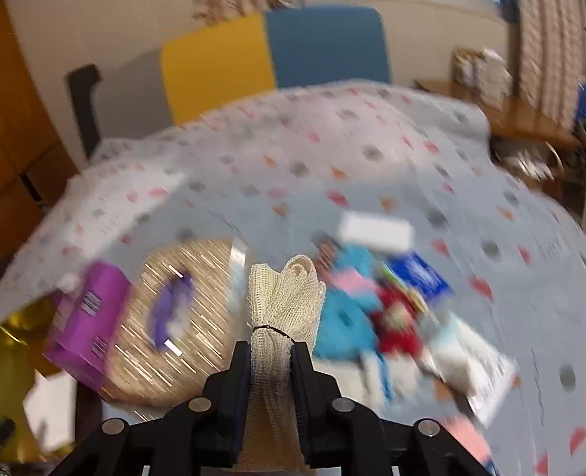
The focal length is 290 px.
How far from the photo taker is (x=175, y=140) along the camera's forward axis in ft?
2.722

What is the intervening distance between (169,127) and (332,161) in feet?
2.387

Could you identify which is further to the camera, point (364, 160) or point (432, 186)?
point (364, 160)

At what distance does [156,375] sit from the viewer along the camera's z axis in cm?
17.0

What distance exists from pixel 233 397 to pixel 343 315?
194 mm

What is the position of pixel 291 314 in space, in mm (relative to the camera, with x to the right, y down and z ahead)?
(0, 35, 127)

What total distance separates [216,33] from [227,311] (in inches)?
38.24

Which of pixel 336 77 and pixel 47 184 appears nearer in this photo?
pixel 336 77

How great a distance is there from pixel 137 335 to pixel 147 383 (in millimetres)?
45

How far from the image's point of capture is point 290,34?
761 millimetres

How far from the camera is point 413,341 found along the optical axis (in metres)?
0.232

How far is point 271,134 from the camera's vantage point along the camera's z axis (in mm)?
677

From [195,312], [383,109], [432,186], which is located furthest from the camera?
[383,109]

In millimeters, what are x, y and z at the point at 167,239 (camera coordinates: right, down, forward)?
(-215, -2, 457)

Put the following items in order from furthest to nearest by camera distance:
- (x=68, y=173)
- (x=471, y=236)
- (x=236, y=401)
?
1. (x=68, y=173)
2. (x=471, y=236)
3. (x=236, y=401)

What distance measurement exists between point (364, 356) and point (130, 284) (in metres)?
0.243

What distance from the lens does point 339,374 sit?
22.1cm

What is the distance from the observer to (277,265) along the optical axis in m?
0.375

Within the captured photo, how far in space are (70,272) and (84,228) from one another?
0.141 meters

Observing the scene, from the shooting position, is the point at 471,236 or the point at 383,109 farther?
the point at 383,109

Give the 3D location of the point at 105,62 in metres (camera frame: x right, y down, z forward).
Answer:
(-0.855, -0.888, 0.950)

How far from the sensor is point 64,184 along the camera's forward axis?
121.4 cm

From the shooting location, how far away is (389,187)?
17.62 inches
